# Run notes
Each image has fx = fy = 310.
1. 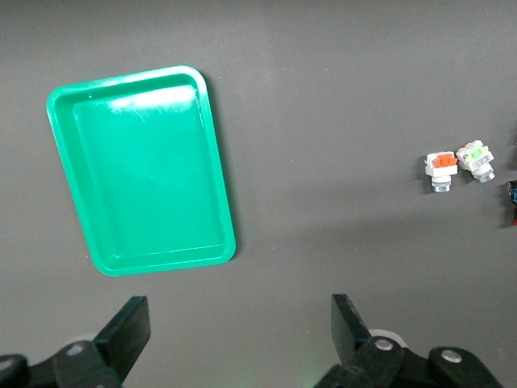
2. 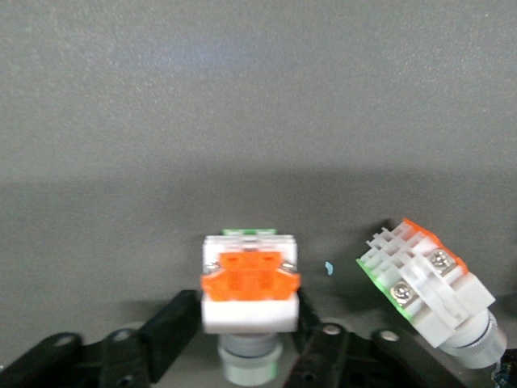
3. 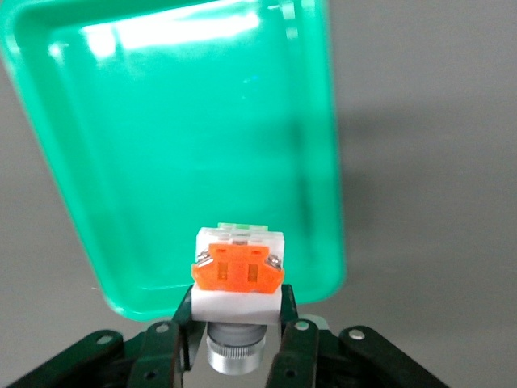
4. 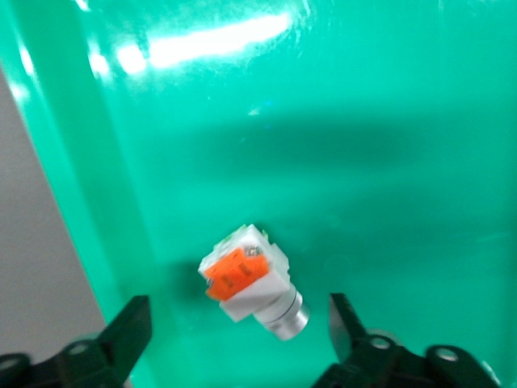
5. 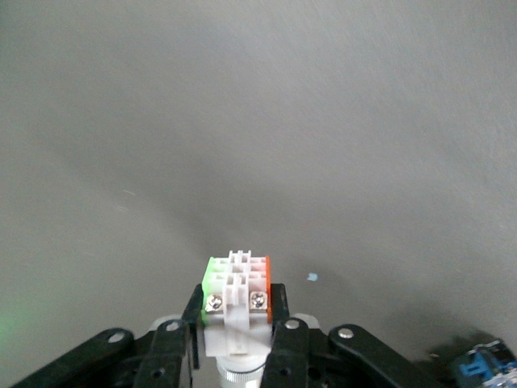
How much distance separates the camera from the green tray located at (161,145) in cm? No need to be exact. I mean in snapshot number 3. 31
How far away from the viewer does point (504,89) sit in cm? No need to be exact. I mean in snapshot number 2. 14
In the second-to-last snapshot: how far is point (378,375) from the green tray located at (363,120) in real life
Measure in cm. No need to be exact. 12
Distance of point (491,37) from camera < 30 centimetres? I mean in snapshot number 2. yes
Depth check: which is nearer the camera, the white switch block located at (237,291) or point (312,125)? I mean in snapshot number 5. white switch block located at (237,291)
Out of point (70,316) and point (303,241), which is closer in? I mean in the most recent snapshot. point (303,241)
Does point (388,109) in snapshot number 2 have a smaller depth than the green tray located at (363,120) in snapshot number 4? yes
